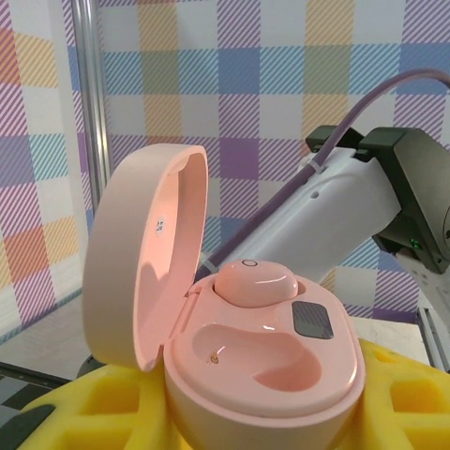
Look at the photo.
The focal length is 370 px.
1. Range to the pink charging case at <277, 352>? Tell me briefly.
Close to 7.3 cm.
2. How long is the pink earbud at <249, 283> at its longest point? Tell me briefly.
Around 2.1 cm long.
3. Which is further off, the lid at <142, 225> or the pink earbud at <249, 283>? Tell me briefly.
I think the pink earbud.
